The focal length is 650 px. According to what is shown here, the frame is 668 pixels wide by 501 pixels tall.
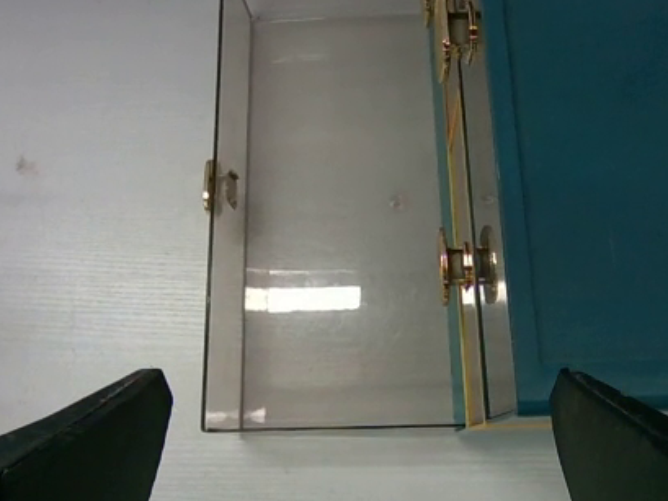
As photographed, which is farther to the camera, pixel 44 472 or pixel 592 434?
pixel 592 434

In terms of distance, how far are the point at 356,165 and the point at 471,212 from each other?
19.9 centimetres

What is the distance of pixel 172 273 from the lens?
0.463m

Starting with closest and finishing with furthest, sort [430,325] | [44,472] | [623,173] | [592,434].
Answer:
[44,472]
[592,434]
[623,173]
[430,325]

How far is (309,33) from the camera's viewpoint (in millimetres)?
511

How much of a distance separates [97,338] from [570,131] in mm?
355

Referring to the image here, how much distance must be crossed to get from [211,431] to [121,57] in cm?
30.1

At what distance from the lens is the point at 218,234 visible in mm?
462

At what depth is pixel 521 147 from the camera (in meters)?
0.220

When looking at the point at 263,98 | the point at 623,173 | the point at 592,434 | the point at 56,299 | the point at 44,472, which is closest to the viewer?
the point at 44,472

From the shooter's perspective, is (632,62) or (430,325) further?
(430,325)

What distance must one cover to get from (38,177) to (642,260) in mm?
439

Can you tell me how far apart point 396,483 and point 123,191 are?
287 millimetres

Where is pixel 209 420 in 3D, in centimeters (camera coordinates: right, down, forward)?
(-8.3, 11.4, 42.8)

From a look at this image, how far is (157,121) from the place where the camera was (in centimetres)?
50.0

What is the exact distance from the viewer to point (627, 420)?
0.338ft

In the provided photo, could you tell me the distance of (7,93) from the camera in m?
0.520

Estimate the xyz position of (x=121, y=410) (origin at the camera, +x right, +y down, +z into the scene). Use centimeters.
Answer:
(-4.1, 3.1, 12.2)

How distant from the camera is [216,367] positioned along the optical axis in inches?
17.24

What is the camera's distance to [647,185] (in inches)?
8.30

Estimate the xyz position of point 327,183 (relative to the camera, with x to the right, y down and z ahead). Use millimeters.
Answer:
(-4, -48, 472)

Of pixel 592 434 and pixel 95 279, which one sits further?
pixel 95 279
